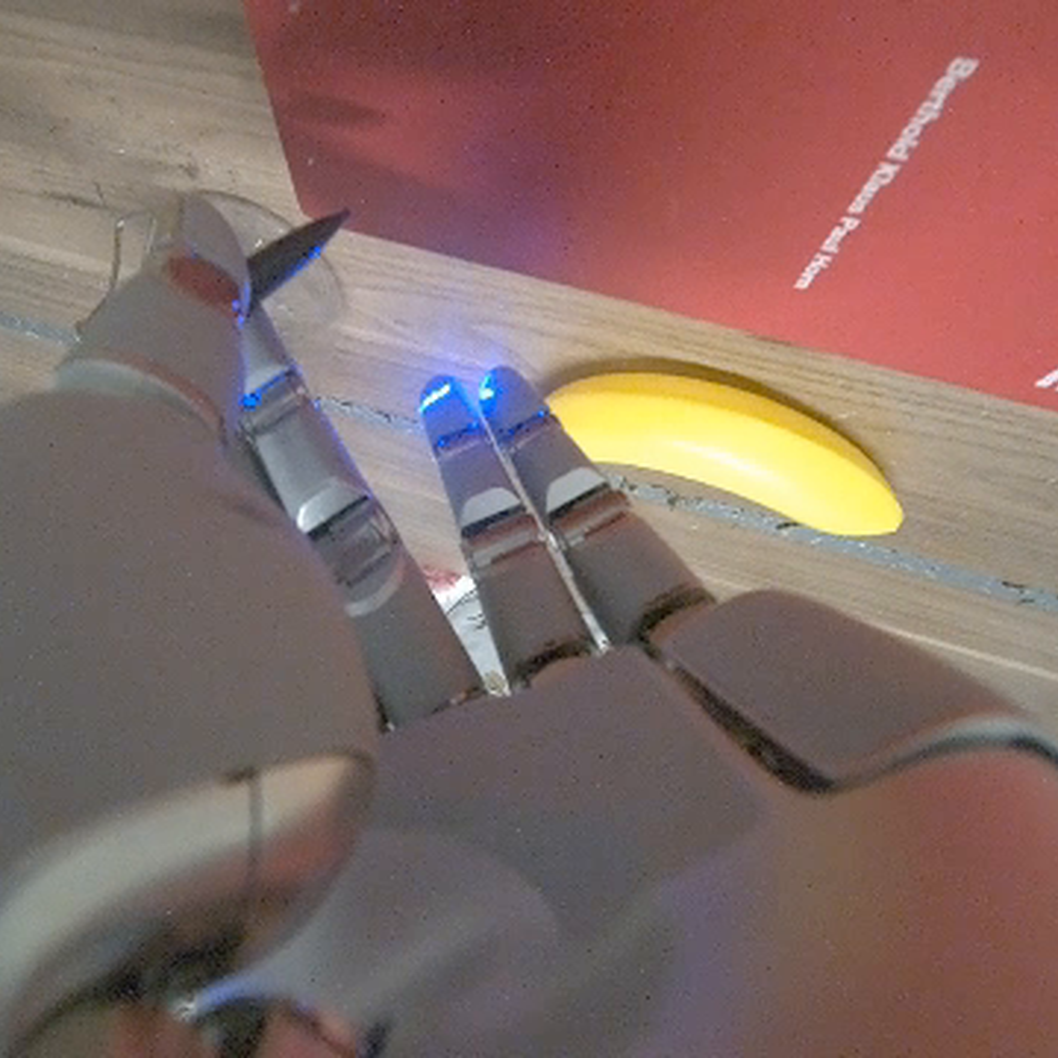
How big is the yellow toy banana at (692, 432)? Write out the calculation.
True size ≈ 14.0 cm
Edges: (556, 390), (893, 494)
Size in pixels = sqrt((893 - 556)^2 + (494 - 390)^2) = 353 px
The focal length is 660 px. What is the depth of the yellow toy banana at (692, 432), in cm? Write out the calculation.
Distance = focal length * true size / size in pixels = 660 * 14.0 / 353 = 26.2 cm
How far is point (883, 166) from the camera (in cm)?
12.9
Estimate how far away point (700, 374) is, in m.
0.257
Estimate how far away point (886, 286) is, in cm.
15.3
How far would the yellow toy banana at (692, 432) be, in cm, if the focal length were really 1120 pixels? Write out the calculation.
Distance = focal length * true size / size in pixels = 1120 * 14.0 / 353 = 44.4 cm
